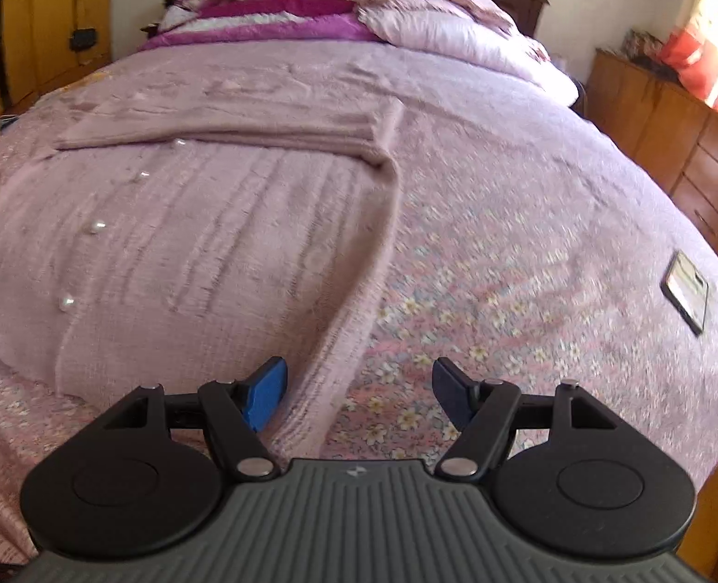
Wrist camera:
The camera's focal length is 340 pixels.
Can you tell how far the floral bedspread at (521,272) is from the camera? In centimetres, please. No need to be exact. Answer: 24
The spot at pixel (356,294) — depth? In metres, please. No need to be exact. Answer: 0.20
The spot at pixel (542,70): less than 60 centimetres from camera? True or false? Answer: false
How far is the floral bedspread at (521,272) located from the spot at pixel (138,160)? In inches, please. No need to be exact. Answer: 14
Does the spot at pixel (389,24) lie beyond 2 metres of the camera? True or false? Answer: false
